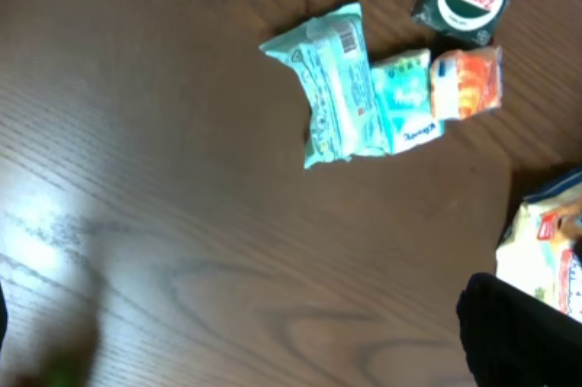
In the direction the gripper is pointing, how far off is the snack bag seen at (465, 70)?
27.2cm
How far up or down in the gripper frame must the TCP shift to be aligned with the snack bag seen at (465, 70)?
4.0cm down
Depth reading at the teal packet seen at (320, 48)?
34.5cm
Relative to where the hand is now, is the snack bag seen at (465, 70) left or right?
right
